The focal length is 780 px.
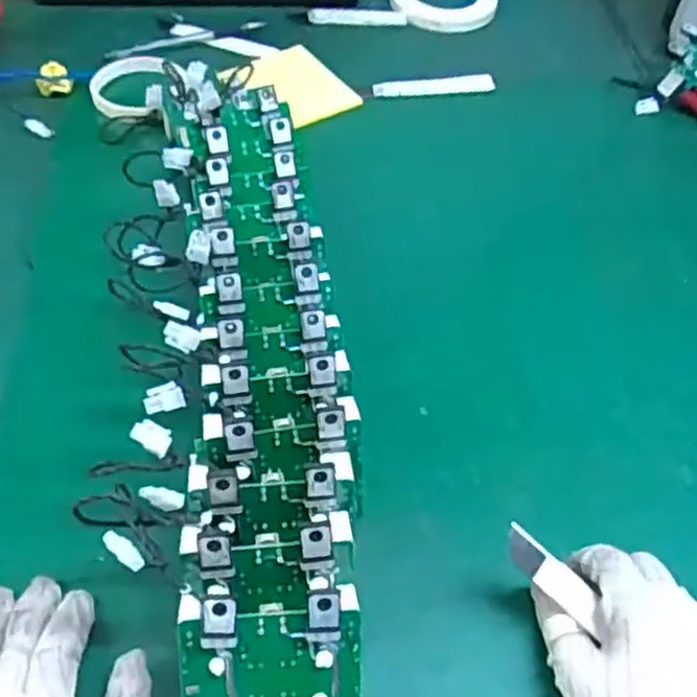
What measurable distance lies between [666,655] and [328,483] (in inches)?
7.31

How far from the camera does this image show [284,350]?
0.47 meters

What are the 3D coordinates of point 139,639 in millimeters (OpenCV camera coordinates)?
(-111, 155, 416)

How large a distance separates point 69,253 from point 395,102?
1.129ft

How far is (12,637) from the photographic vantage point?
397 mm

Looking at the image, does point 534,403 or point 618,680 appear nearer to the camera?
point 618,680

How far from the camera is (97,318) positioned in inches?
22.83

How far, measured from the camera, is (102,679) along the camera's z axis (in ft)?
1.29

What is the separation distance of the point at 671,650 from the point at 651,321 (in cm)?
29.0

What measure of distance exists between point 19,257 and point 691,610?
20.18 inches

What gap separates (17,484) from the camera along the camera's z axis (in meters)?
0.49

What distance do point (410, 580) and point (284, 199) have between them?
26.2 cm

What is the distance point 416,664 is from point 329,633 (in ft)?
0.27

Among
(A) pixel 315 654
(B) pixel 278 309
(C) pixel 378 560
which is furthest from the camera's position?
(B) pixel 278 309

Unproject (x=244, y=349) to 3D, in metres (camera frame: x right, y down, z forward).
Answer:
(-0.061, 0.001, 0.460)

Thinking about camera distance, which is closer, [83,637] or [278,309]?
[83,637]

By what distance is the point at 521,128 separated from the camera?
0.77m

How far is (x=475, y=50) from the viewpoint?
32.82 inches

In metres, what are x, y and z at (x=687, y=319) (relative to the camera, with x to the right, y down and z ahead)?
(0.263, -0.023, 0.607)

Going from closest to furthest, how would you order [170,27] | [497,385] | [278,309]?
1. [278,309]
2. [497,385]
3. [170,27]

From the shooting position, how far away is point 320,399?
0.45 meters

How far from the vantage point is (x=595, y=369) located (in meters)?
0.57
